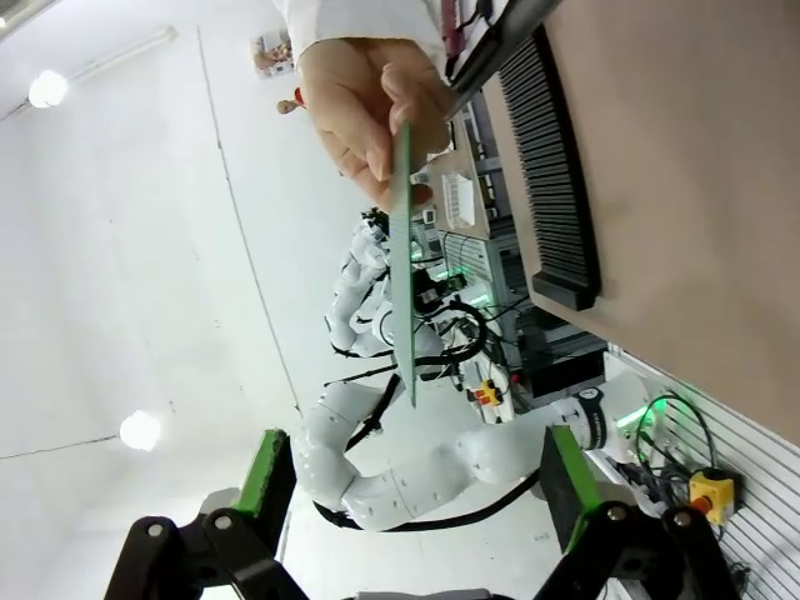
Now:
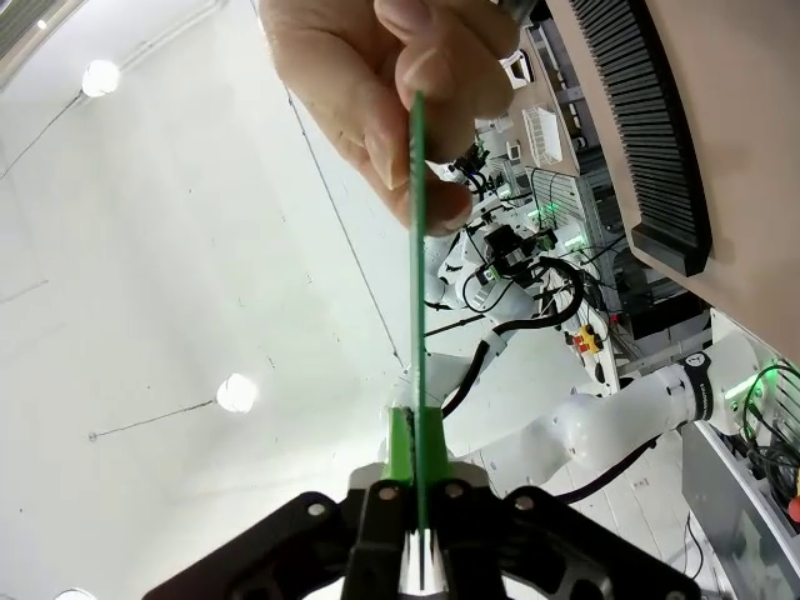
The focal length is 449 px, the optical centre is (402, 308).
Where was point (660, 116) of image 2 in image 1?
[563, 178]
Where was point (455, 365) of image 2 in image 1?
[368, 394]
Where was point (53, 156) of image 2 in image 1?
out of view
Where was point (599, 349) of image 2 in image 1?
[499, 402]
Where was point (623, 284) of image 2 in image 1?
[523, 343]
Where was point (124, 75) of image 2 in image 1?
[69, 91]
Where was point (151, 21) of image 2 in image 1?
[104, 42]
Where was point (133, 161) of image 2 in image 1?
[61, 182]
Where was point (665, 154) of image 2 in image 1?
[565, 209]
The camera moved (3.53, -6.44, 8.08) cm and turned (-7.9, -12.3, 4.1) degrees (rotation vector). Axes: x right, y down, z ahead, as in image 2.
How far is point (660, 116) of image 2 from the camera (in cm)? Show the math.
In image 1: (563, 178)
Lens distortion: too large to triangulate
Depth ≈ 44.6 cm
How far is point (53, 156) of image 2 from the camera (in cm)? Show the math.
In image 1: out of view, so can't triangulate
Depth ≈ 377.4 cm
